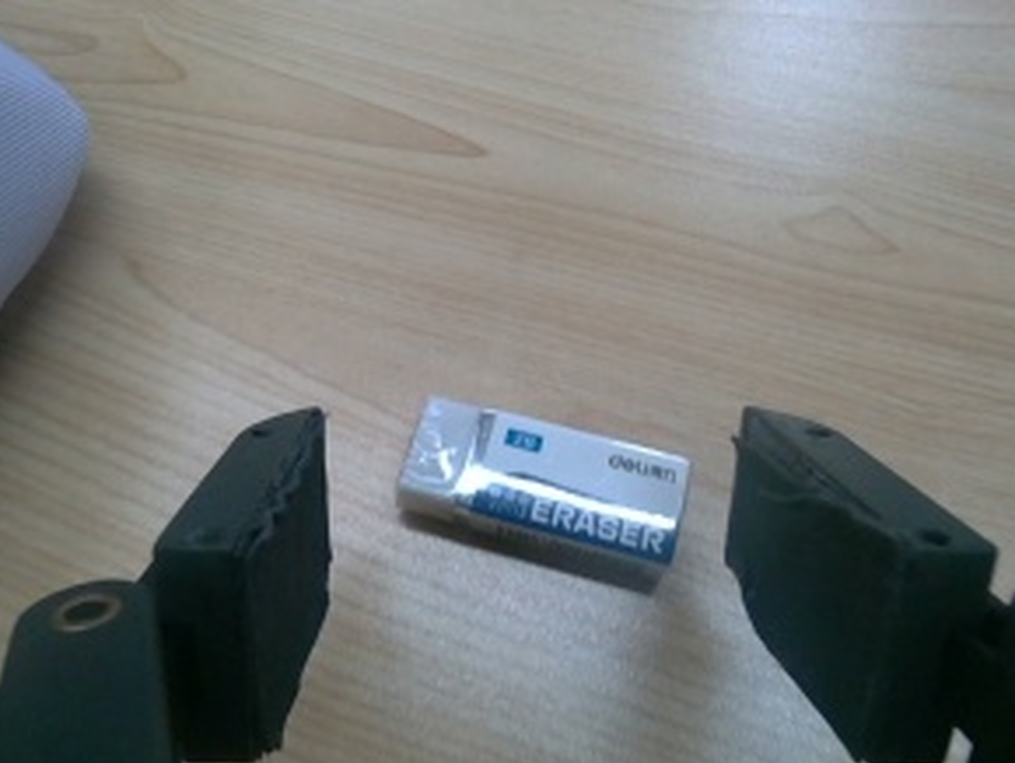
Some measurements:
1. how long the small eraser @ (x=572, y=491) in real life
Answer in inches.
1.7
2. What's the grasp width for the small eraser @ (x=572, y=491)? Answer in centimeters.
1.9
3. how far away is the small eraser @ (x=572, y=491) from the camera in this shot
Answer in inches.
4.5
